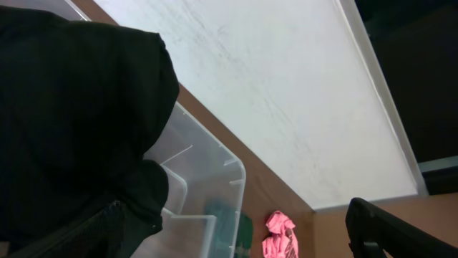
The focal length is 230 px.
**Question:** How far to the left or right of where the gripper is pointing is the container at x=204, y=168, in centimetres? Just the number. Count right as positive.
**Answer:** -4.7

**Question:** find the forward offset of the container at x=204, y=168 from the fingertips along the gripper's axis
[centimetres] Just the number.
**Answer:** 27.3

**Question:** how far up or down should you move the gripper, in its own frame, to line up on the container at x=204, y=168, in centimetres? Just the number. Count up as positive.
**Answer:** -17.4

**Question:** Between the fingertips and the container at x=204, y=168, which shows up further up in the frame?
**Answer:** the container at x=204, y=168

